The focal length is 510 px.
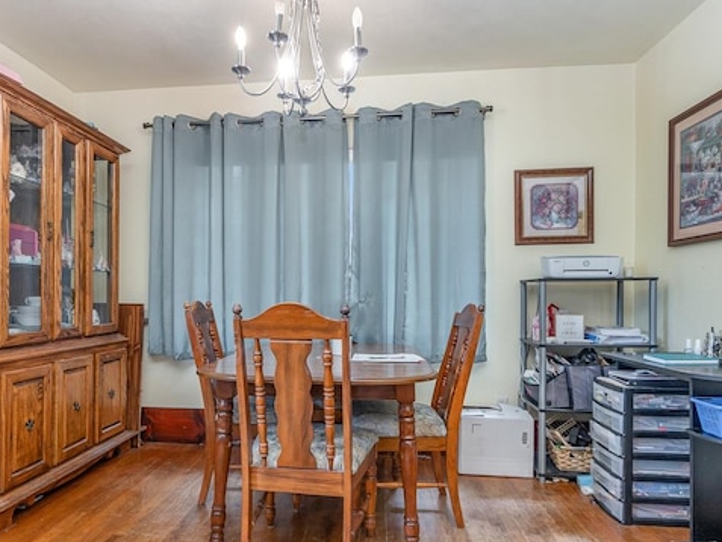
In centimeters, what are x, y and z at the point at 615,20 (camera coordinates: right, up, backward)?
(136, 136, -288)

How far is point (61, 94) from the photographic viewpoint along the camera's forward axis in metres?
3.42

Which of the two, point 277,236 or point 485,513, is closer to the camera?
point 485,513

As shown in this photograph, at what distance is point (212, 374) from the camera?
6.43ft

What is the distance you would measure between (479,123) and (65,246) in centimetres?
263

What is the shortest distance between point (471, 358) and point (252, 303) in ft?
5.47

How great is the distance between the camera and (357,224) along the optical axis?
131 inches

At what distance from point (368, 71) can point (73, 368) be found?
2583 millimetres

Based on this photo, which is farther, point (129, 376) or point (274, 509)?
point (129, 376)

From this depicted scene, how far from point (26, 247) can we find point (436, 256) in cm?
235

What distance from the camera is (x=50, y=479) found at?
2.37 meters

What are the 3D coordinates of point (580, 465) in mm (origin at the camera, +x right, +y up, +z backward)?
(1221, -1094, -2957)

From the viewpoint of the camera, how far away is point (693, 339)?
2763mm

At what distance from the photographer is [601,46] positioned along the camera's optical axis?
10.5 ft

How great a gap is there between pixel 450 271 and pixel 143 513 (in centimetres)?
222

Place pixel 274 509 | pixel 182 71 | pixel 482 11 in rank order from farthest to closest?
1. pixel 182 71
2. pixel 482 11
3. pixel 274 509

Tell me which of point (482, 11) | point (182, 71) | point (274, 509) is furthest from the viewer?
point (182, 71)

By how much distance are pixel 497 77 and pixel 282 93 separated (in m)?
1.90

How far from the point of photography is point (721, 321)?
259 cm

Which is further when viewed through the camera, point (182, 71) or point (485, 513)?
point (182, 71)

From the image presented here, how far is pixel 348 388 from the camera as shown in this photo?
1.73 metres

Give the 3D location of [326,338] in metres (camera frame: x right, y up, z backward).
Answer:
(-0.12, -0.22, -1.64)

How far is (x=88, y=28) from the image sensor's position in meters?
2.69
